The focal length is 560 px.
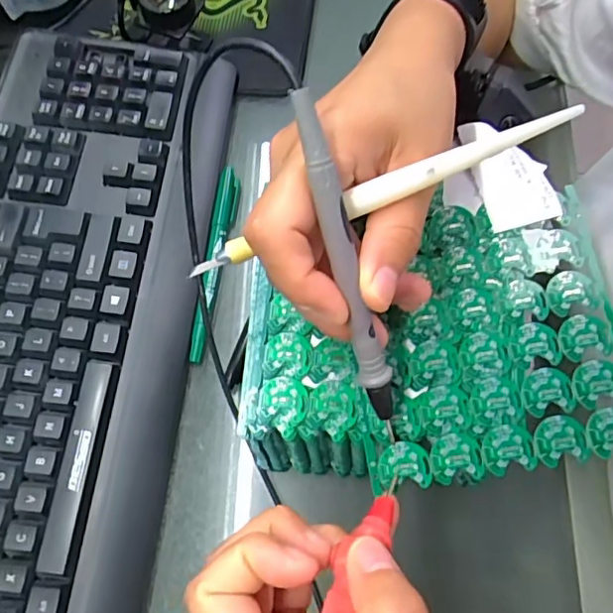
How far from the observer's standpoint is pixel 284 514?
206 mm

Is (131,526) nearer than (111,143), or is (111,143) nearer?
(131,526)

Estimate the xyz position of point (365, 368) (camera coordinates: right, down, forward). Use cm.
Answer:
(2.3, 2.4, 21.7)

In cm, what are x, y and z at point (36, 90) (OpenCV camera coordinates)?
(-19.1, -15.3, 39.8)

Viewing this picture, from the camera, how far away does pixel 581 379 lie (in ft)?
0.792

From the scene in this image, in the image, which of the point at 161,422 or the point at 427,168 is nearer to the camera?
the point at 427,168

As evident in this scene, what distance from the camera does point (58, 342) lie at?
330 millimetres

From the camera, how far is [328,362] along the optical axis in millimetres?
251

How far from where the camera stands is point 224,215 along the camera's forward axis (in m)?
0.383

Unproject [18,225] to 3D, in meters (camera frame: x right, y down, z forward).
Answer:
(-0.182, -0.051, 0.355)

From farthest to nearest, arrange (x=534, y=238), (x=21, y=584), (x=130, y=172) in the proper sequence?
(x=130, y=172)
(x=21, y=584)
(x=534, y=238)

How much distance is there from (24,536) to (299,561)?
18.8 cm

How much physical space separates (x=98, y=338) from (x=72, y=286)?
39mm

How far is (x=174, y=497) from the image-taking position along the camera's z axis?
0.327 meters

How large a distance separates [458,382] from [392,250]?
7.7cm

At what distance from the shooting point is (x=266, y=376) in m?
0.252

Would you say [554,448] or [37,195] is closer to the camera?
[554,448]

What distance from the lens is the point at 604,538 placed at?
1.037ft

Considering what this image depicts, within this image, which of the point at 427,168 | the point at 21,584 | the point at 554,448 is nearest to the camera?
the point at 427,168

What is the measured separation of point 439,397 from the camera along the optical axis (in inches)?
9.57

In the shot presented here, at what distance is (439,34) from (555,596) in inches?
11.55

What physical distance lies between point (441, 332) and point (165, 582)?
8.14 inches

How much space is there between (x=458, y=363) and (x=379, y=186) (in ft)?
0.299
